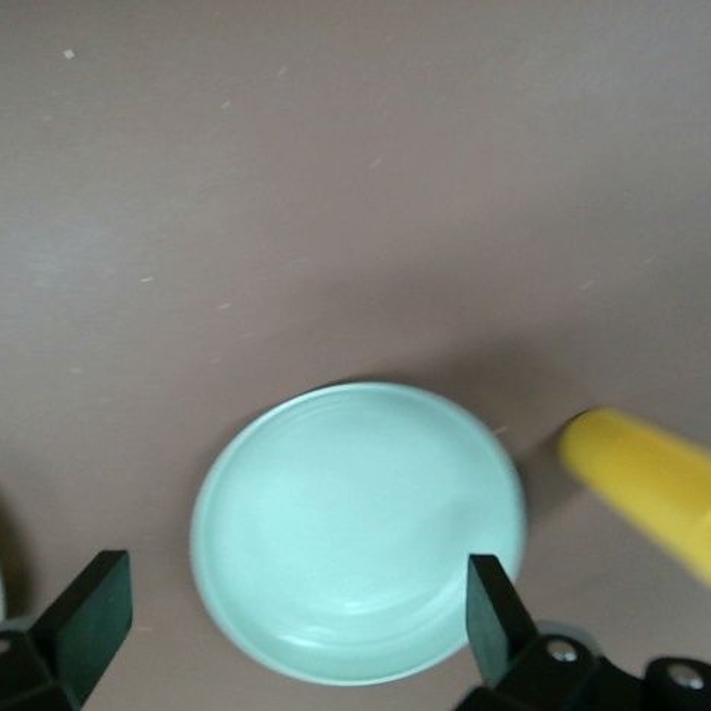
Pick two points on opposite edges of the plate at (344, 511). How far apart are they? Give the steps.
Actual span ~ 19.9 cm
Opposite edges: (262, 662), (448, 402)
Span in the image = sqrt((448 - 262)**2 + (662 - 402)**2) = 320 px
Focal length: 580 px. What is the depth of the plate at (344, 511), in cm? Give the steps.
Depth = focal length * actual span / span in the image = 580 * 19.9 / 320 = 36.1 cm
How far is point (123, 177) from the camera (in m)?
0.322
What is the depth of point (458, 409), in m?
0.363
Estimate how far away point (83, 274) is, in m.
0.330
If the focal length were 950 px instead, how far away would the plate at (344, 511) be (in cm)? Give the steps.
Depth = focal length * actual span / span in the image = 950 * 19.9 / 320 = 59.1 cm
